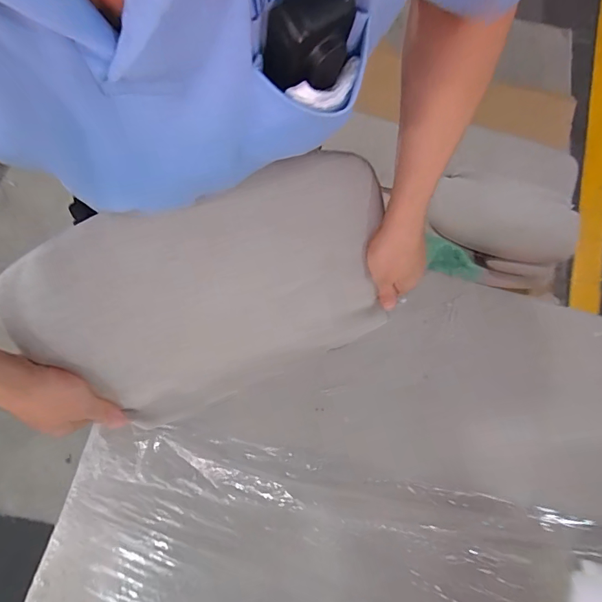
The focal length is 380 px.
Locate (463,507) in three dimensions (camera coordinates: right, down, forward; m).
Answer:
(0.202, 0.257, 0.452)

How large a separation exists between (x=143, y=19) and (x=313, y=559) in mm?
515

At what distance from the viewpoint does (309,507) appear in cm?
46.0

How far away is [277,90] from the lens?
8.65 inches

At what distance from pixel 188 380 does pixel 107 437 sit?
0.401 ft

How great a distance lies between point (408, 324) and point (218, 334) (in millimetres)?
267

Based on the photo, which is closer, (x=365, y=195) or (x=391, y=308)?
(x=365, y=195)

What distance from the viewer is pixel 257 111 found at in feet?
0.769

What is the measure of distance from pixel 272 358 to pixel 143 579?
0.297 metres

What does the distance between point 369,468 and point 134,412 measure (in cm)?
30.4

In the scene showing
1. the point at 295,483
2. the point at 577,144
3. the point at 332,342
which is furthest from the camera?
the point at 577,144

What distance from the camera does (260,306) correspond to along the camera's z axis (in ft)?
1.722

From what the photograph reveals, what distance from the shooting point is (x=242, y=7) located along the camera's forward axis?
188 mm

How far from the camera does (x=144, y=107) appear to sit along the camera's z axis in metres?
0.228

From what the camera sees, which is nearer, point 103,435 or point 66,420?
point 66,420

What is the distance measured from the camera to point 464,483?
461 millimetres

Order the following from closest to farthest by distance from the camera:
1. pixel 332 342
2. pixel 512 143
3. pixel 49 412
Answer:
pixel 49 412
pixel 332 342
pixel 512 143

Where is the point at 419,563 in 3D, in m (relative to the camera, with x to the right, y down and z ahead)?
(0.142, 0.316, 0.438)

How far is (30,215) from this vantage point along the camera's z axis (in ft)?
4.847

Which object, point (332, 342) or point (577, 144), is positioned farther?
point (577, 144)

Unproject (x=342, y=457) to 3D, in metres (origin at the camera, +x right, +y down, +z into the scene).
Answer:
(0.054, 0.203, 0.483)

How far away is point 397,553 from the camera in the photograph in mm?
441

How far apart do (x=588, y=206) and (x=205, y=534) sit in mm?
1747
